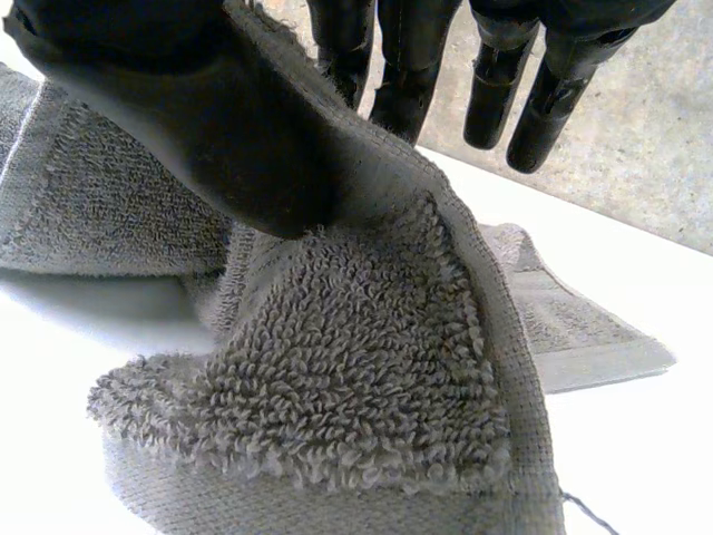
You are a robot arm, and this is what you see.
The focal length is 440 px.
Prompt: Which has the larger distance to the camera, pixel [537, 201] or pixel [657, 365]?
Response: Pixel [537, 201], I'd say.

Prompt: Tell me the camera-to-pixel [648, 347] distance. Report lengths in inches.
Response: 9.5 in from the camera.

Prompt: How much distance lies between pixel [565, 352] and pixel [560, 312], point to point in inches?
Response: approx 1.6 in

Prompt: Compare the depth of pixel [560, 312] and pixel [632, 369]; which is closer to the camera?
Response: Going with pixel [632, 369].

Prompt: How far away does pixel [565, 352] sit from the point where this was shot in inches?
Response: Close to 8.8 in.

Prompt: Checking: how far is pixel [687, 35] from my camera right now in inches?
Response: About 19.7 in.

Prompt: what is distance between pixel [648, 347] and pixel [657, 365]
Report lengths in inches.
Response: It's about 0.5 in.

